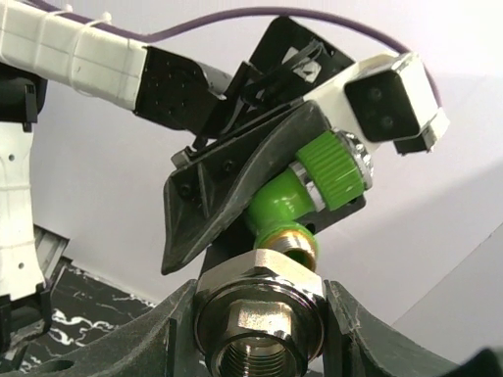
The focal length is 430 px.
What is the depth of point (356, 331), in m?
0.095
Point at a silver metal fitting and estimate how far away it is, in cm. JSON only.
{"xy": [261, 301], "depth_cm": 12.0}
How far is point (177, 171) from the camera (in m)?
0.249
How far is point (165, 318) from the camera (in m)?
0.104
